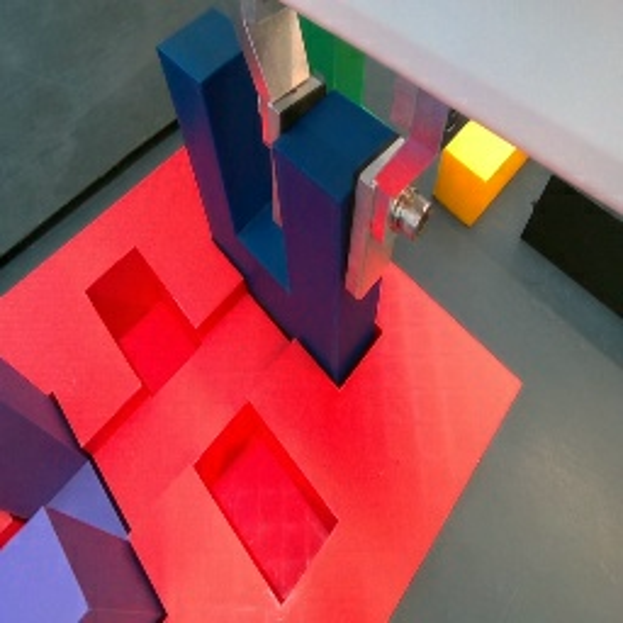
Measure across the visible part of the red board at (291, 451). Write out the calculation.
Physical size ≈ 23.0 cm
Endpoints: (68, 245), (417, 567)
Size in pixels = √((417 - 68)² + (567 - 245)²) = 475 px
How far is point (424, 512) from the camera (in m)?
0.163
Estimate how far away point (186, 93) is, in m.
0.158
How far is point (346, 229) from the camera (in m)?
0.126
